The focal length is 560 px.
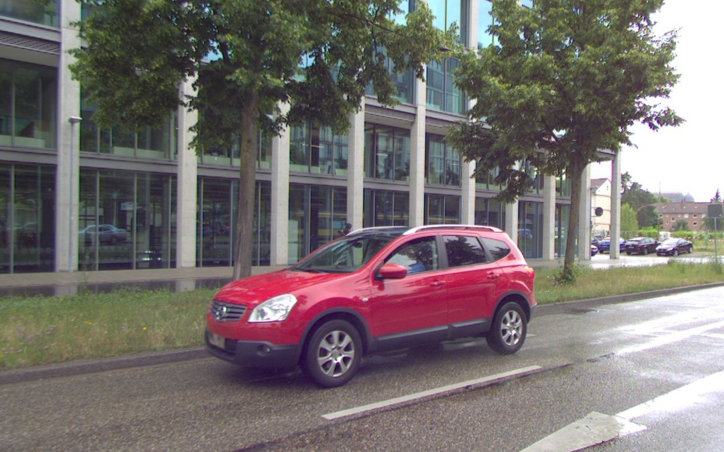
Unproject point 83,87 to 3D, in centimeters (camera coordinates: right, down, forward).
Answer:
(-533, -255, 1105)

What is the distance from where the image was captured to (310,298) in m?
5.67

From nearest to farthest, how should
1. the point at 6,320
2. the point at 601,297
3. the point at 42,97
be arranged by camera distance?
1. the point at 6,320
2. the point at 601,297
3. the point at 42,97

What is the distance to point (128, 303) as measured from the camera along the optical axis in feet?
36.9

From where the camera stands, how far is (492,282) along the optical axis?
7.00m

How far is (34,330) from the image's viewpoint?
24.8 ft

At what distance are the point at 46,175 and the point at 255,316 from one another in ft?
59.2

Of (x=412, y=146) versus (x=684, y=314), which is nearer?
(x=684, y=314)

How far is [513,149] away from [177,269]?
456 inches

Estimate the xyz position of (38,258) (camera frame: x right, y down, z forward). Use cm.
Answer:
(-1065, 103, 1901)

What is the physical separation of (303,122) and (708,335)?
8.18 meters

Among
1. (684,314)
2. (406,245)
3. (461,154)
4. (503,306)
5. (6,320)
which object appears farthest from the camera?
(461,154)

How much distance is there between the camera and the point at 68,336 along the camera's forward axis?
7293 mm

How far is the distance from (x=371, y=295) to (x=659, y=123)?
14471 mm

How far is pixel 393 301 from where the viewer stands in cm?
603

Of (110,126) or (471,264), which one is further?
(110,126)

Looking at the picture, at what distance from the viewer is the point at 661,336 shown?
327 inches

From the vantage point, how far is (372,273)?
6.00 metres

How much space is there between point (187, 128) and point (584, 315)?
8610 mm

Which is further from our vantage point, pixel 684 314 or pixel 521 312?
pixel 684 314

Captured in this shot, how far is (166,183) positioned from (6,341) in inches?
602

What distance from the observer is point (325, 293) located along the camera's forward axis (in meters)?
5.59

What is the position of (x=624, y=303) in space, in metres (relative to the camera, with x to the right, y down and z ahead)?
(6.00, 1.71, 12.58)
